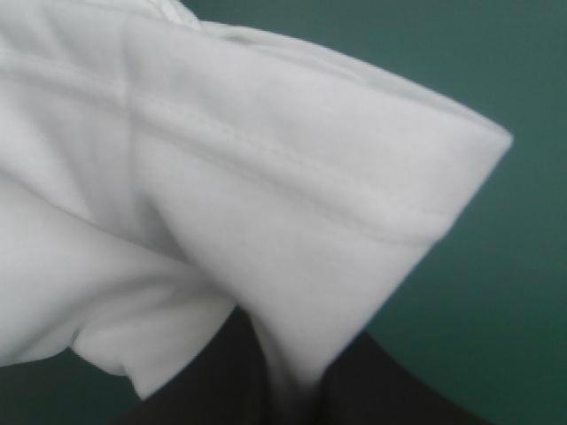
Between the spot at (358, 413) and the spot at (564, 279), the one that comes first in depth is the spot at (358, 413).
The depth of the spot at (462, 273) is 198 millimeters.
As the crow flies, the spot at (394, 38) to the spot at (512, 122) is 62 millimeters.
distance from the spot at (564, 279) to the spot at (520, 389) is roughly 55 millimeters
